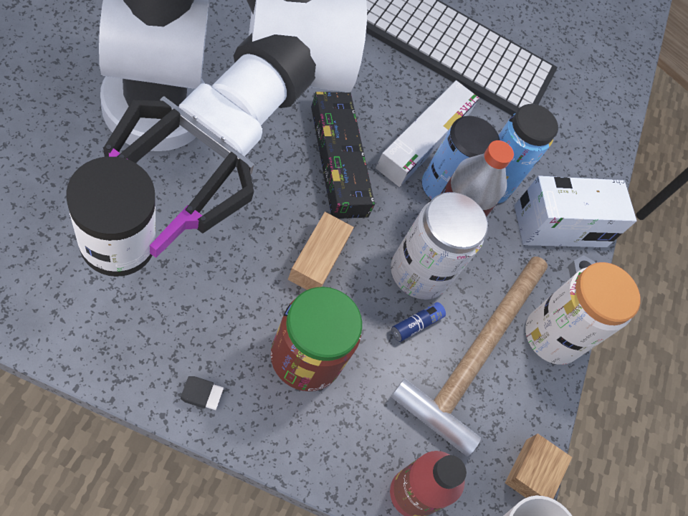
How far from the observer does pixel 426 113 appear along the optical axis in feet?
3.40

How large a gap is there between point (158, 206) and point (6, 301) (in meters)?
0.21

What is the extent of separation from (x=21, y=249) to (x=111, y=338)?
0.15 m

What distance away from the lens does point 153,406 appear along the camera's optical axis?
0.81m

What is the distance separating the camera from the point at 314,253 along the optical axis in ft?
2.97

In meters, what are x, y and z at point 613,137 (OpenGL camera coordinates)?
(0.415, 0.185, -1.150)

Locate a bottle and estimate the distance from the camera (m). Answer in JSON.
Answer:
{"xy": [428, 484], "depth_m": 0.738}

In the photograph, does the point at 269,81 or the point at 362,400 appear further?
the point at 362,400

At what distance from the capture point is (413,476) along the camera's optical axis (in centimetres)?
75.2

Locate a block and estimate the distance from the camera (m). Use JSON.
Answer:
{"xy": [538, 468], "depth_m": 0.845}

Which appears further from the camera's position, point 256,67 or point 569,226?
point 569,226

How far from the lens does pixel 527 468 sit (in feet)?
2.76

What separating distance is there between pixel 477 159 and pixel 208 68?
16.23 inches

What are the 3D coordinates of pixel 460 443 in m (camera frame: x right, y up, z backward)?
(0.132, -0.211, -0.847)

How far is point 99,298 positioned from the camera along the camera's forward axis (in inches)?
33.55

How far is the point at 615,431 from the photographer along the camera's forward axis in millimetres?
1869

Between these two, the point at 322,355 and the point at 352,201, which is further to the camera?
the point at 352,201

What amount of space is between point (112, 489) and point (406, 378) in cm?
92.4

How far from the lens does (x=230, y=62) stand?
3.443ft
